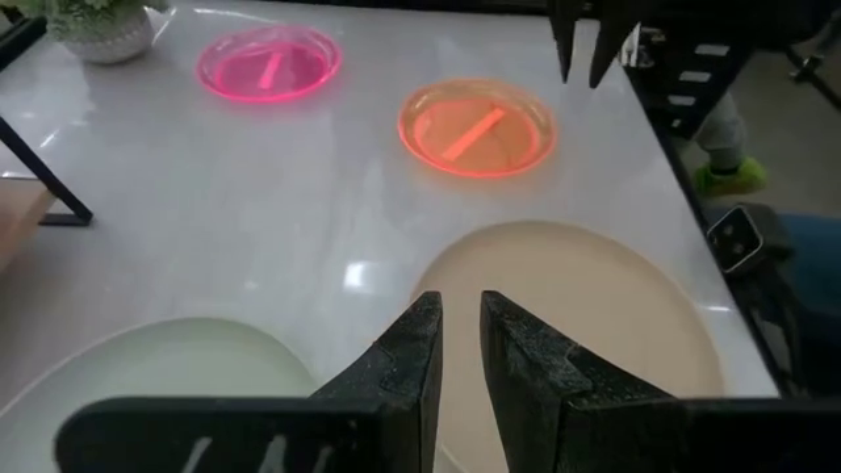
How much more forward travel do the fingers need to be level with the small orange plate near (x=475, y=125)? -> 36.4 cm.
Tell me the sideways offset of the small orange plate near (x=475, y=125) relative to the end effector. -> Right 4.2 cm.
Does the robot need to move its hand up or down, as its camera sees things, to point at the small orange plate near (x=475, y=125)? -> Up.
